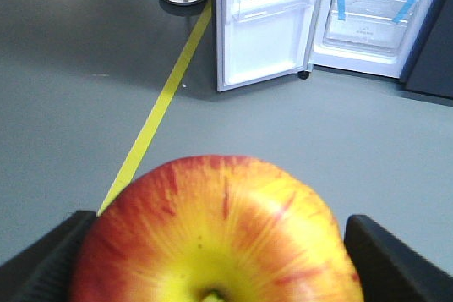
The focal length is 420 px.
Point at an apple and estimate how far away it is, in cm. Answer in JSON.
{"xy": [216, 263], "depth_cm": 9.4}
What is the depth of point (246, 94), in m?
1.669
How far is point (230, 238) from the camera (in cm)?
9.4
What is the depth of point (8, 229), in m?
1.323
